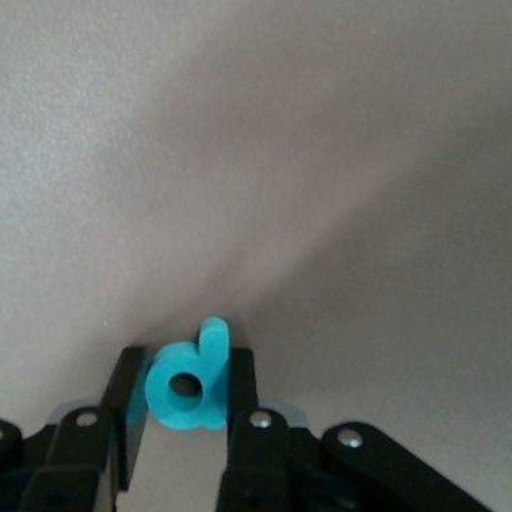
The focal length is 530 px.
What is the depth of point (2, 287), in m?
0.157
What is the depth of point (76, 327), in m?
0.158
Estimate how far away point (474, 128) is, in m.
0.145
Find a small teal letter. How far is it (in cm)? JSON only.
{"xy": [203, 360], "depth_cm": 14.7}
